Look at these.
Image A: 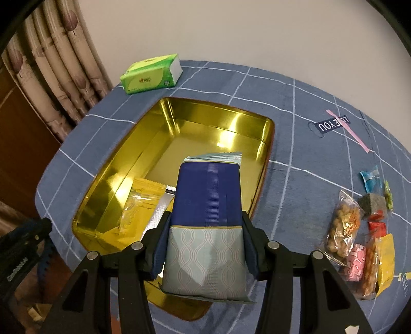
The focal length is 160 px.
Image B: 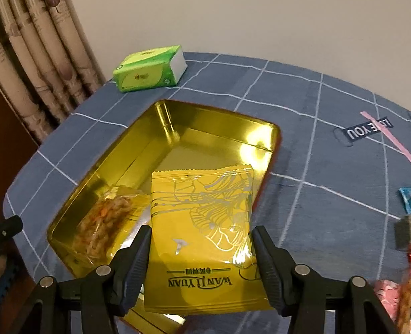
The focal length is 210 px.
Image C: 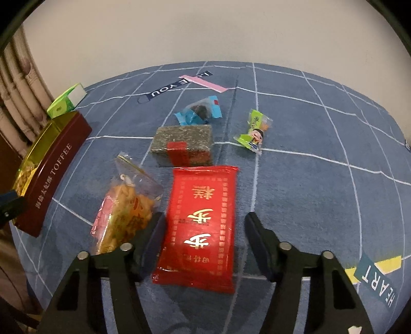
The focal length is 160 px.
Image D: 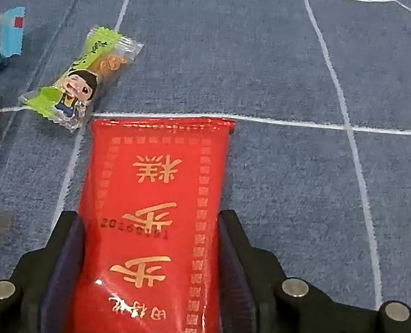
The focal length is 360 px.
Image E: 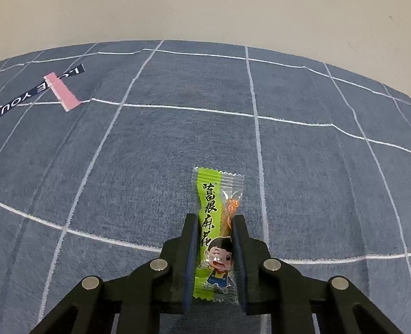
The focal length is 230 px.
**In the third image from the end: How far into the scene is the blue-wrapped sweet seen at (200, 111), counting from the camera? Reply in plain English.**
Looks like 17.5 cm.

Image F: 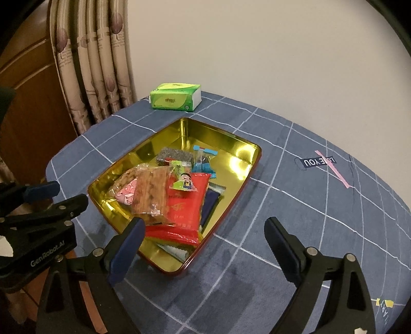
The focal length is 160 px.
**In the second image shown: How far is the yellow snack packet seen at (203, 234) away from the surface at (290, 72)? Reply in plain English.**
I'd say 39.1 cm.

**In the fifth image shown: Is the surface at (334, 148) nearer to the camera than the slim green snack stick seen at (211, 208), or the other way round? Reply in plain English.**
The slim green snack stick seen at (211, 208) is nearer the lens.

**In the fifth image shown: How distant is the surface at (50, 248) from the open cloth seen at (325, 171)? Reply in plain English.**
That's roughly 20.4 cm.

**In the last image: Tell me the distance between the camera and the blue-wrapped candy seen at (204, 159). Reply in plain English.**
Estimated at 26.3 cm.

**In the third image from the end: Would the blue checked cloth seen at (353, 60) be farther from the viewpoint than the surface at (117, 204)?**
Yes.

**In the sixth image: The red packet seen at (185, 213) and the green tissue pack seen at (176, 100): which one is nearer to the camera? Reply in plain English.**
The red packet sits closer.

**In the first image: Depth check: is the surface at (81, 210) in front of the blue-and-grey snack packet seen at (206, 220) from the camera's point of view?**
No.

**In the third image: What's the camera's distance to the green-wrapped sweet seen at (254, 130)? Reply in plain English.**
About 15.2 cm from the camera.

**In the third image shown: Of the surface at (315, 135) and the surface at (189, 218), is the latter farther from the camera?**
No.

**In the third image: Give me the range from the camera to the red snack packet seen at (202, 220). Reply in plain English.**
Close to 11.2 cm.

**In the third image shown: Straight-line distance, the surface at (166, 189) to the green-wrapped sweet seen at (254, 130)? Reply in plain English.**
I get 10.5 cm.

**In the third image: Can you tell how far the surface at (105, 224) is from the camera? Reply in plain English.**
Looks like 9.1 cm.

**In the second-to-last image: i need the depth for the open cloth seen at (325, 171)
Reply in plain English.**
Around 15.9 cm.

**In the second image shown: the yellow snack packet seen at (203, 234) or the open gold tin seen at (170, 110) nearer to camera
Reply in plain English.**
The yellow snack packet.

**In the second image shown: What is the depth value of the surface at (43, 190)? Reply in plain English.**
The surface at (43, 190) sits about 27.1 cm away.

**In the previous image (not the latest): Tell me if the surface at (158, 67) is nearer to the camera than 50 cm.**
Yes.

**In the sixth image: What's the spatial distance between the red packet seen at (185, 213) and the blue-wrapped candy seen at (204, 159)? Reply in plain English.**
About 12.2 cm, straight-line.

